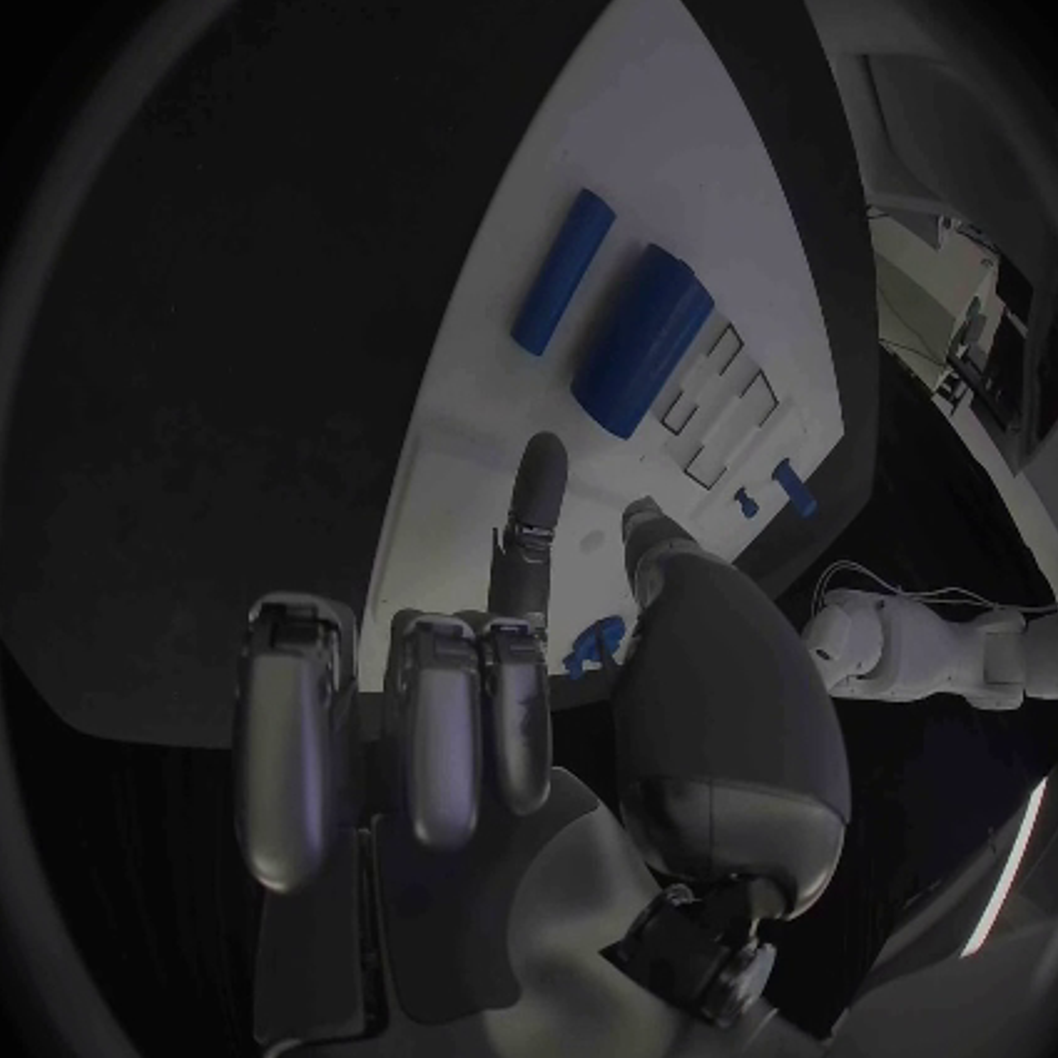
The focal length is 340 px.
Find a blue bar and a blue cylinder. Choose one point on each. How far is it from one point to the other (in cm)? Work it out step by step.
Blue bar: pixel (588, 217), depth ~ 8.7 cm
Blue cylinder: pixel (663, 304), depth ~ 10.4 cm
Gap in the image plane ~ 3.3 cm
Depth gap = 10.4 - 8.7 = 1.7 cm
Straight-line distance = sqrt(gap in the image plane**2 + depth gap**2) = sqrt(3.3**2 + 1.7**2) = 3.7 cm
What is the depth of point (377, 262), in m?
0.089
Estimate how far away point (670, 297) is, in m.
0.102
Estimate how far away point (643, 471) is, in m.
0.208
